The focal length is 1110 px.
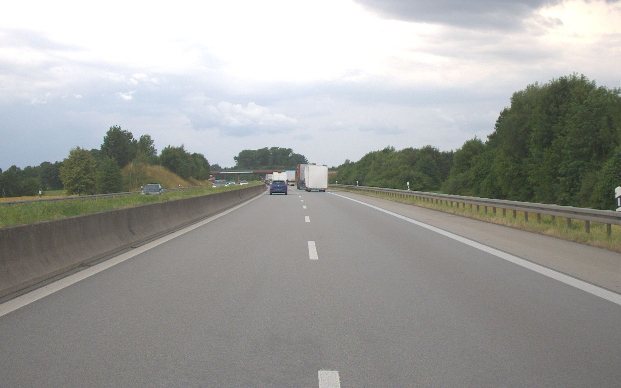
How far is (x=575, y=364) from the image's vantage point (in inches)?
358

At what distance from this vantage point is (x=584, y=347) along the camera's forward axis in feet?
32.8

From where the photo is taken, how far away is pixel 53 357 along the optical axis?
9.34 meters

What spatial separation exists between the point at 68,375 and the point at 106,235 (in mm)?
12907

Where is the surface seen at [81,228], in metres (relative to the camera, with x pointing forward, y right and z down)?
(19.02, -3.90, 0.65)

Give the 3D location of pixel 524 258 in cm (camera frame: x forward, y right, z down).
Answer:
(2090, 407, 128)

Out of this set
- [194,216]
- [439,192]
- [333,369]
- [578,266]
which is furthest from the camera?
[439,192]

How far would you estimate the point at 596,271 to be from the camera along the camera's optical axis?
1796 cm

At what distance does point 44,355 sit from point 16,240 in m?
5.72

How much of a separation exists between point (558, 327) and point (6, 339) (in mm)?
5437

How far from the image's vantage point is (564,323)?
11.7 m

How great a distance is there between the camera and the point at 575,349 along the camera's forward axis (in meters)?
9.77

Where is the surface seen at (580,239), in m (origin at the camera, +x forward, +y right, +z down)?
(26.86, 6.59, 1.19)

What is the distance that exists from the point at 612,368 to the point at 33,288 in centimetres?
862

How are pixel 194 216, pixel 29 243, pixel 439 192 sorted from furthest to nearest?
pixel 439 192, pixel 194 216, pixel 29 243

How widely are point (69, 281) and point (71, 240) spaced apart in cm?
228

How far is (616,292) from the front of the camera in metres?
14.7

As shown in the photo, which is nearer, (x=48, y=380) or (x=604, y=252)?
(x=48, y=380)

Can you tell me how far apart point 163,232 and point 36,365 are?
1910 centimetres

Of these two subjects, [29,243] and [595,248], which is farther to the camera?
[595,248]

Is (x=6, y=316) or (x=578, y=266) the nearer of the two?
(x=6, y=316)

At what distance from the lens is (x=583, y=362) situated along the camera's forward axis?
9.11 metres

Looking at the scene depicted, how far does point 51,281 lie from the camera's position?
15.9m
